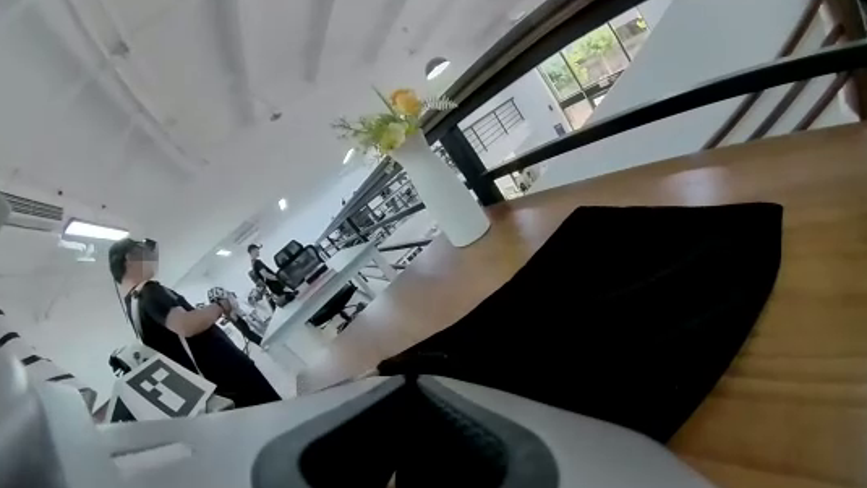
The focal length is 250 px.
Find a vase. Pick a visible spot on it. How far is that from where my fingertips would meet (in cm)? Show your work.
Where the fingertips would meet: at (398, 373), depth ≈ 10.7 cm
Vase: at (441, 190), depth ≈ 46.6 cm
Ahead = object depth − fingertip depth = 46.6 − 10.7 = 35.9 cm
Right of the fingertips ≈ 6.2 cm
Down from the fingertips ≈ -18.3 cm
Distance = √(ahead² + right² + down²) = √(35.9² + 6.2² + (-18.3)²) = 40.8 cm
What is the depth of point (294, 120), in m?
3.632
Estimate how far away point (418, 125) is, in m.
0.420
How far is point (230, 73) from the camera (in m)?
2.450
